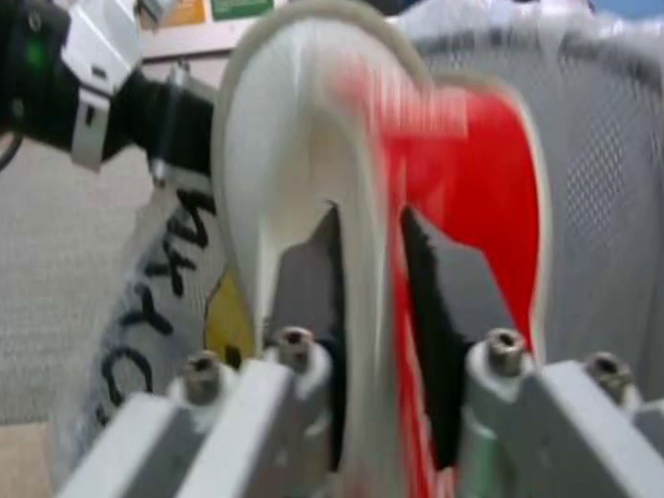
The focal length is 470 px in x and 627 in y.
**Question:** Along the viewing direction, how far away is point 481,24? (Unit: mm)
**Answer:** I'd estimate 214 mm.

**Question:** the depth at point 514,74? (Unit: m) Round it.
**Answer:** About 0.21 m.

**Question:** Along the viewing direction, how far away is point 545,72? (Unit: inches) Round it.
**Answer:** Point 545,72 sits about 8 in away.

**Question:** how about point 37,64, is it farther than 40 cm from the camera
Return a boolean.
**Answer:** False

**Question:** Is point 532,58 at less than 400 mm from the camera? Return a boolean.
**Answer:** True

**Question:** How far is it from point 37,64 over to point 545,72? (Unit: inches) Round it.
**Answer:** 9 in

